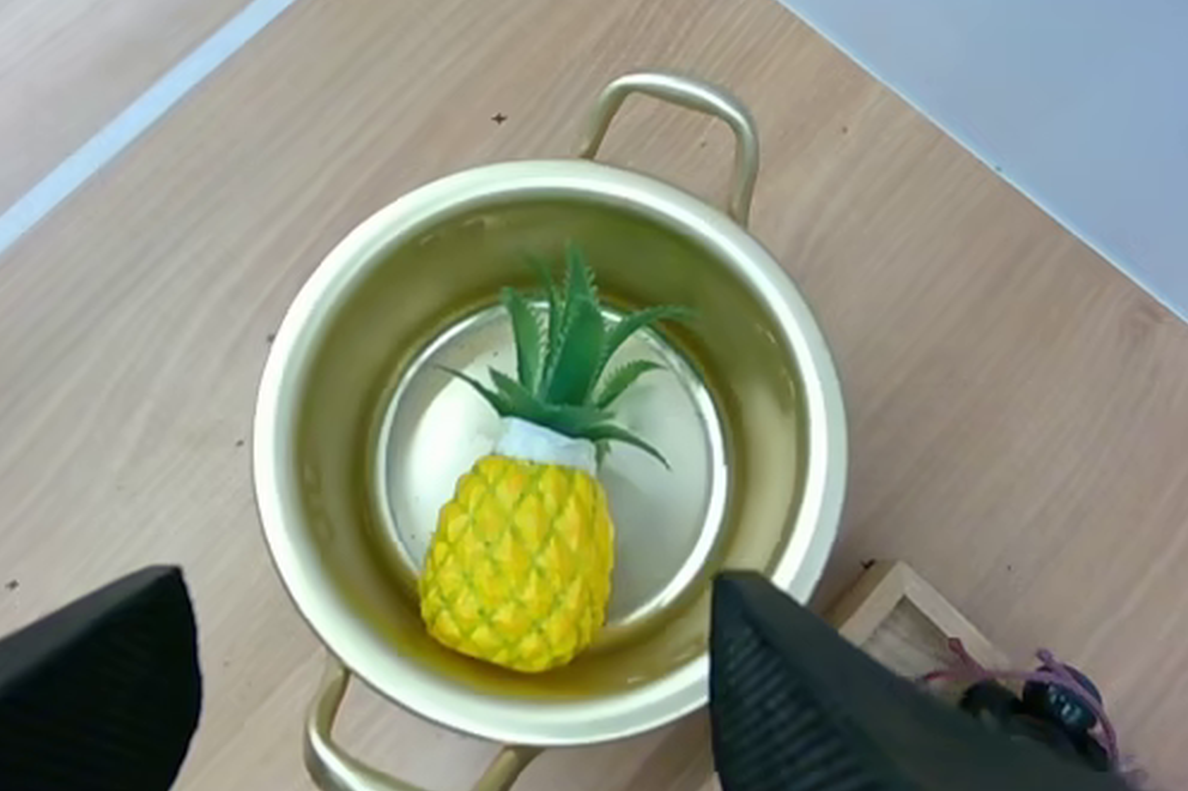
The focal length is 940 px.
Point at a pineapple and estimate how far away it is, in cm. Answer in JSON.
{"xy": [520, 552], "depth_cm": 26.5}
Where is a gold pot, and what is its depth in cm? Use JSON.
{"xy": [367, 435], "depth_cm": 31.5}
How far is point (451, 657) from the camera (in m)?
0.258
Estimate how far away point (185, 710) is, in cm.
11.3
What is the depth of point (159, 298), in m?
0.346
